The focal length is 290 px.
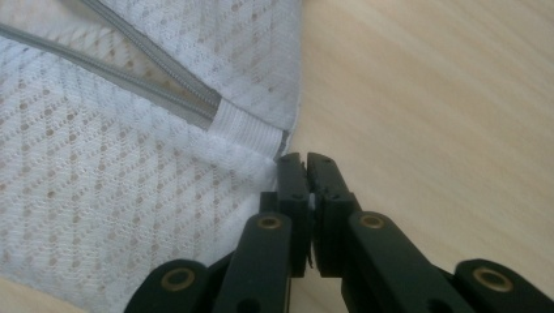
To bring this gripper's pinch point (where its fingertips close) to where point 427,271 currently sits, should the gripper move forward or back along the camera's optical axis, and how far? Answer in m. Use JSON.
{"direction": "back", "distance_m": 0.058}

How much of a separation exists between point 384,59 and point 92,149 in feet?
0.47

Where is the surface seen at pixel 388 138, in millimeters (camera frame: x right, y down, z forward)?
(58, -9, 146)

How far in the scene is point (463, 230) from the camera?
14.8cm

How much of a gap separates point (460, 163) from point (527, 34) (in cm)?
8.9

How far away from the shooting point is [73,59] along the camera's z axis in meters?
0.11

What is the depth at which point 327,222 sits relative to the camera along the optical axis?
7.9 centimetres

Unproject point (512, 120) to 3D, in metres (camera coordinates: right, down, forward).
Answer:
(0.130, -0.020, 0.155)

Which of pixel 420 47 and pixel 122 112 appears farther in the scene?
pixel 420 47

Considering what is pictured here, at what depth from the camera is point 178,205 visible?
4.67 inches

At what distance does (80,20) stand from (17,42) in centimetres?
3.7

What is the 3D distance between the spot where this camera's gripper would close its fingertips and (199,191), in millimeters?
44

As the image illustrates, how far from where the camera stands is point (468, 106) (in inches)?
6.03

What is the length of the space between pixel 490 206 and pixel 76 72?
0.21m

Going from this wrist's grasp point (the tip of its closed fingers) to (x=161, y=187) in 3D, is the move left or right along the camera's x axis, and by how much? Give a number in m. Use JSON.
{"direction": "left", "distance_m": 0.057}

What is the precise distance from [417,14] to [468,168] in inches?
3.53

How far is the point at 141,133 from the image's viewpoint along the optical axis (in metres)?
0.12

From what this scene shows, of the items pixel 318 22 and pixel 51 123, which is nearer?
pixel 51 123

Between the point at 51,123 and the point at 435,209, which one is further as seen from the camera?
the point at 435,209

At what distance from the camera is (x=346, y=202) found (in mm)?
78

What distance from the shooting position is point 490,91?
0.510ft

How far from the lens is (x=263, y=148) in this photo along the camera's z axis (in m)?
0.13

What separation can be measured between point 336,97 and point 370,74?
2.2 centimetres

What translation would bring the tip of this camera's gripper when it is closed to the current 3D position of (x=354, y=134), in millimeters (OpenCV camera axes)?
(31, -17, 32)

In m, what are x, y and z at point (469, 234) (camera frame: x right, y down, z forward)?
(0.102, 0.041, 0.148)
